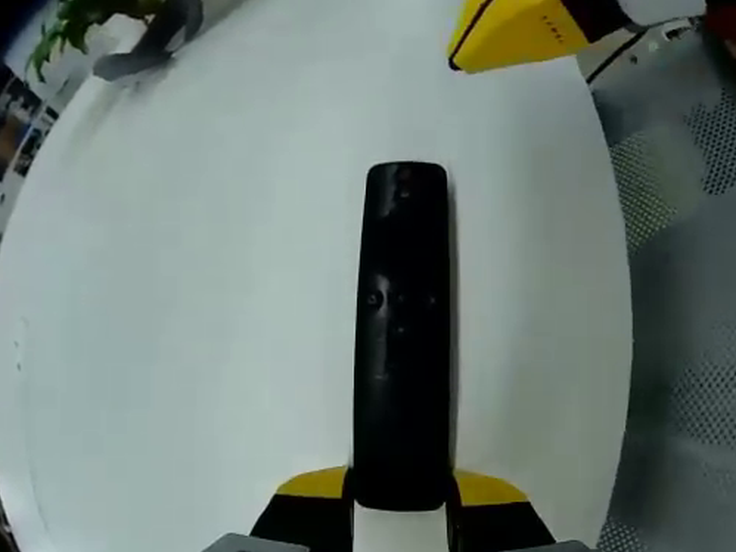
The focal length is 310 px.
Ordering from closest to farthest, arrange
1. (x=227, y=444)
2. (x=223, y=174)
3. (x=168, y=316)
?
(x=227, y=444), (x=168, y=316), (x=223, y=174)

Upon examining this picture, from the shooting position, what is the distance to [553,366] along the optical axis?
0.376ft

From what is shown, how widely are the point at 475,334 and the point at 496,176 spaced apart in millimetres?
82

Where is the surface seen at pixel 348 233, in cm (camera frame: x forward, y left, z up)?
(14.8, 0.9, 2.0)

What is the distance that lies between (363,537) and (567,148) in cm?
23.3

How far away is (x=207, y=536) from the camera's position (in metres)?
0.114

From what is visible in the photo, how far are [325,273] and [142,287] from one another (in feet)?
0.424

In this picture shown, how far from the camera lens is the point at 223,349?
0.142 m

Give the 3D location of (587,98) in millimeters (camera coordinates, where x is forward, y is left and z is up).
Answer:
(155, -149, 135)

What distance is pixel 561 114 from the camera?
153 millimetres

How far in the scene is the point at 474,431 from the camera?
113 millimetres

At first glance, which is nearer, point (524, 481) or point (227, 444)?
point (524, 481)

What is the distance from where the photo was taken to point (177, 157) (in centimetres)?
19.2

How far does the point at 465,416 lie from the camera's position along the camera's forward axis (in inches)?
4.56

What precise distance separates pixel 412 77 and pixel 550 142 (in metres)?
0.097

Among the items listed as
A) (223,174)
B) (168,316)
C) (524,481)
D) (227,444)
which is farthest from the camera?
(223,174)

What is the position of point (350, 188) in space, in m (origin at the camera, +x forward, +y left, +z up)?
(0.155, 0.010, 0.045)

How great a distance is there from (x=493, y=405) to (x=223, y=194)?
183mm

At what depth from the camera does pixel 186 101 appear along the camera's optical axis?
21.7 cm

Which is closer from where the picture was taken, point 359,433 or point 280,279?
point 359,433

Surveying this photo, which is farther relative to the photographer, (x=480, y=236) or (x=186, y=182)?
(x=186, y=182)

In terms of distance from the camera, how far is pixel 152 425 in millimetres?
137

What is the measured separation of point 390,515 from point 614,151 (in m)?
0.247
